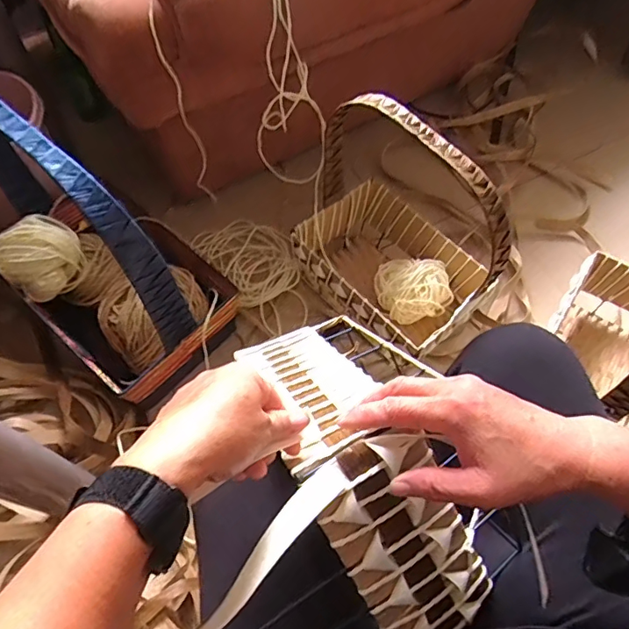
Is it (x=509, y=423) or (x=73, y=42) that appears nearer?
(x=509, y=423)

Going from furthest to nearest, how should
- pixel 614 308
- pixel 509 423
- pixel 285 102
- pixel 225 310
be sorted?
1. pixel 614 308
2. pixel 225 310
3. pixel 285 102
4. pixel 509 423

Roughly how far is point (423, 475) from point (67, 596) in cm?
20.8

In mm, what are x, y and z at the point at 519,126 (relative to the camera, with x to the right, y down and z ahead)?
(543, -495, 1359)

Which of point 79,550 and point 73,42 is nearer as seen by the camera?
point 79,550

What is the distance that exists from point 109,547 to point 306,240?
33.55 inches

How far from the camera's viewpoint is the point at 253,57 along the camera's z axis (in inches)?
32.29

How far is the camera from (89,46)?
84.8 cm

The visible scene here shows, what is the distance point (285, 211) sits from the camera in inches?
49.06

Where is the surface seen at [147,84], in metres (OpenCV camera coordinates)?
(-0.265, -0.364, 0.829)

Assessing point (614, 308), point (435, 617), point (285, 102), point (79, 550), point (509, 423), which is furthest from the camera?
point (614, 308)

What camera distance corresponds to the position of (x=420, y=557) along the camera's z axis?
403 millimetres

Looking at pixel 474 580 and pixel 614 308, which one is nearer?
pixel 474 580

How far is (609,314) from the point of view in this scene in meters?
1.095

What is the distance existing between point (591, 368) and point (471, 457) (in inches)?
36.81

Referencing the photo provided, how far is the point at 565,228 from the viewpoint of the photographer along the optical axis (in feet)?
4.024

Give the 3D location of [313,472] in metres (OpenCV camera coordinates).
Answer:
(-0.001, 0.115, 0.370)

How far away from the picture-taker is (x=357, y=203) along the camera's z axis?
1.132 m

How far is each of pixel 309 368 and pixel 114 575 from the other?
0.321 metres

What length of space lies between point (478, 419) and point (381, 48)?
1.534 meters

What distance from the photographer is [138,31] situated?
30.25 inches

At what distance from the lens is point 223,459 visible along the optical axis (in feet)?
0.930

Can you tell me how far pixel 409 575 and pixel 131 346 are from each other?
2.194 ft
